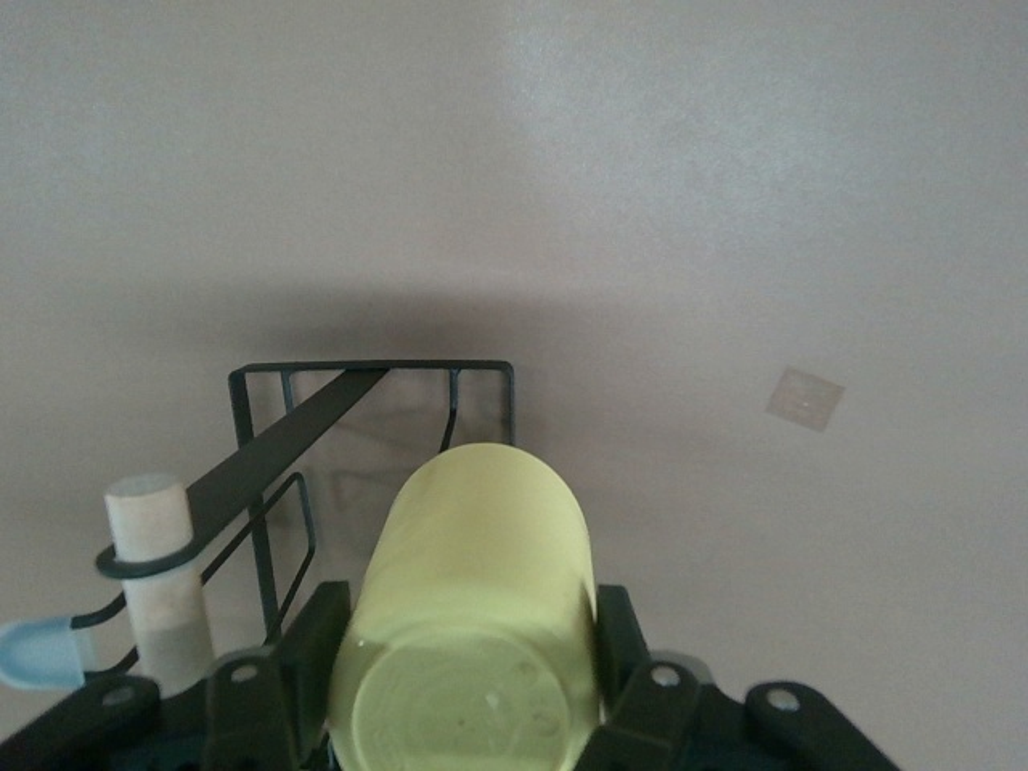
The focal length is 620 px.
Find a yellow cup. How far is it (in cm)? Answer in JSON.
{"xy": [466, 670], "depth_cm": 12.3}
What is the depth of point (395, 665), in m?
0.12
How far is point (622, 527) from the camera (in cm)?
30.6
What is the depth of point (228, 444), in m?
0.30
